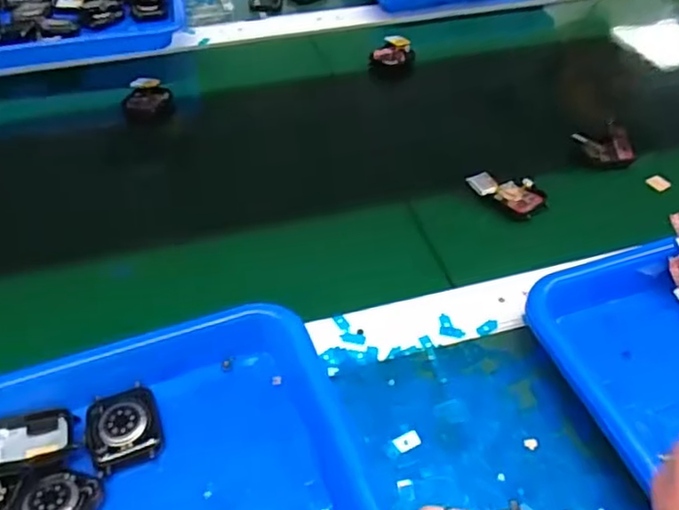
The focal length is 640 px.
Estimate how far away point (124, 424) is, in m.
0.34
